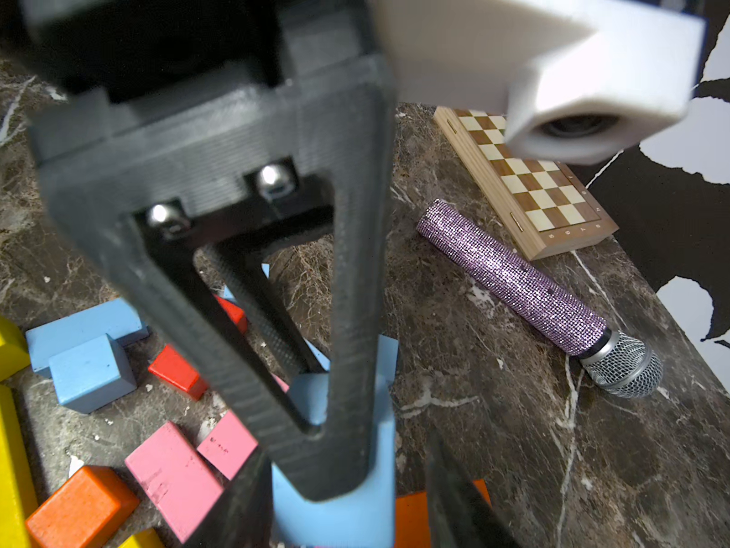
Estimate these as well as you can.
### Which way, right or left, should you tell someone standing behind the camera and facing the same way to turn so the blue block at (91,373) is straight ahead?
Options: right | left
left

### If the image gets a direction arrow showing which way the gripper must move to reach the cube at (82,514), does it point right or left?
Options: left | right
left

